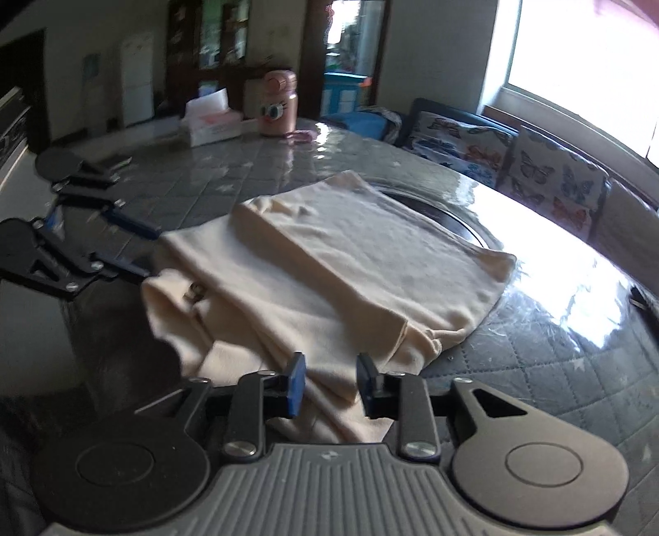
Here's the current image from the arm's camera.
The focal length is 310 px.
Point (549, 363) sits 23.1 centimetres from the camera.
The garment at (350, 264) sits 30.3 centimetres from the camera.
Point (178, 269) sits 24.0 centimetres from the camera.
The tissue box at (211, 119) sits 53.5 centimetres from the camera.
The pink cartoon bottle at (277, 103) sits 56.9 centimetres from the camera.
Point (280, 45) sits 223.7 centimetres from the camera.
